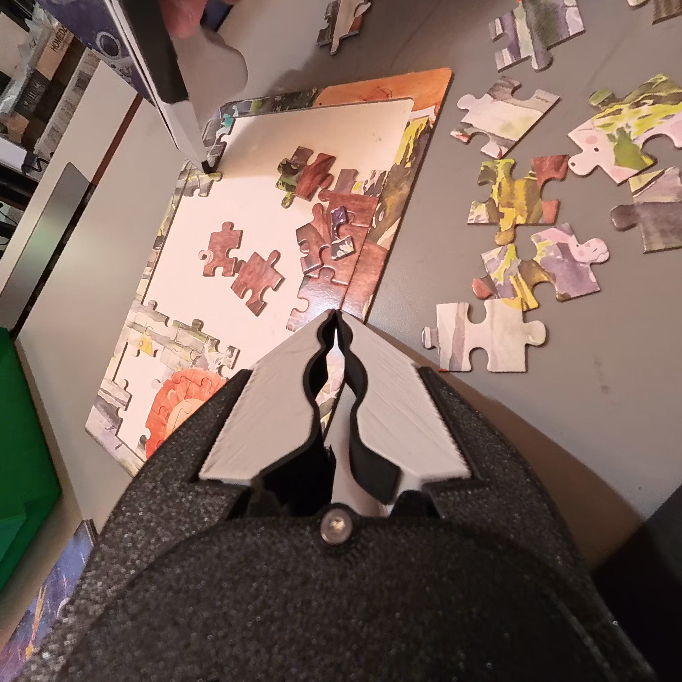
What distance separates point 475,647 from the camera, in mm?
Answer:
Maybe 39 millimeters.
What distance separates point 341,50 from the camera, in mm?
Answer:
Maybe 192 millimeters.
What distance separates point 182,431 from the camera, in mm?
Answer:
Maybe 73 millimeters.
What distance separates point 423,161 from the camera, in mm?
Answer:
Maybe 152 millimeters.
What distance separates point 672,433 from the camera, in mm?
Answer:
Maybe 94 millimeters.
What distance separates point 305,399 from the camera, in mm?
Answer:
Maybe 83 millimeters.
